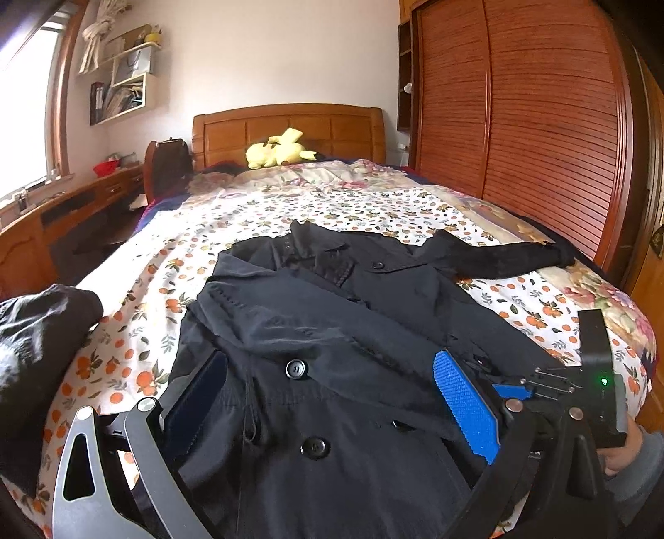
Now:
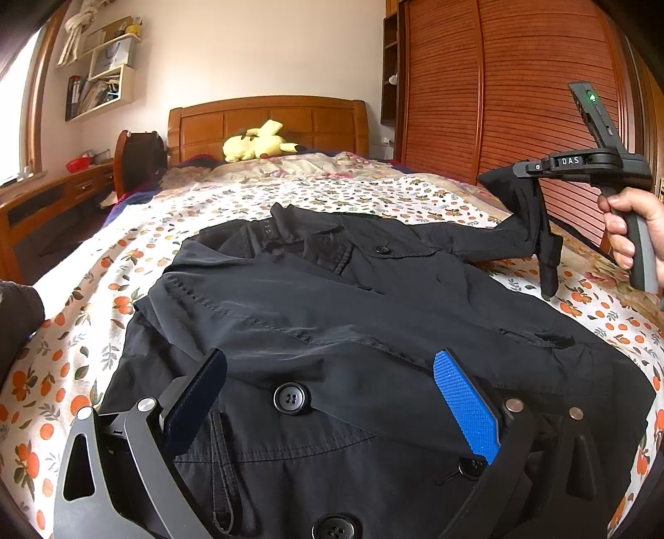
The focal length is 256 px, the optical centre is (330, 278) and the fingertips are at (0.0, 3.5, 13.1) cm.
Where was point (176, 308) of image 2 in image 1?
[219, 309]
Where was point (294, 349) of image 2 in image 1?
[299, 339]
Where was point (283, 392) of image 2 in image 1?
[292, 365]
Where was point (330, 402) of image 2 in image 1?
[320, 373]
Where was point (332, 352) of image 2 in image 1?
[324, 343]
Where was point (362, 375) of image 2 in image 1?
[339, 358]
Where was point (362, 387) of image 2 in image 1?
[338, 364]
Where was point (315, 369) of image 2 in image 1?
[311, 352]
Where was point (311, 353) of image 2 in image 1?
[310, 342]
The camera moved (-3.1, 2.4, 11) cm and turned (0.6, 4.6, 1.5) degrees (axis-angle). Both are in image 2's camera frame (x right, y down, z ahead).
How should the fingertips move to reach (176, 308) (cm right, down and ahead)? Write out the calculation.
Match in image 1: (219, 309)
Lens distortion: too large to triangulate
Depth ≈ 22.9 cm
Right of the camera ≈ -15.8 cm
Down from the camera ≈ 3.1 cm
Offset = (right, down, depth) - fingertips = (-15.8, 3.1, 22.9) - (0.0, 3.5, 13.1) = (-15.8, -0.4, 9.8) cm
Between the fingers? no
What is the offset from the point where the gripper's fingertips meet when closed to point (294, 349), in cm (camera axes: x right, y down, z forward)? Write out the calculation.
Match in image 1: (299, 339)
Lens distortion: too large to triangulate
Depth ≈ 19.9 cm
Right of the camera ≈ -2.9 cm
Down from the camera ≈ 5.7 cm
Offset = (right, down, depth) - fingertips = (-2.9, 5.7, 19.9) - (0.0, 3.5, 13.1) = (-2.9, 2.2, 6.8) cm
Between the fingers? no
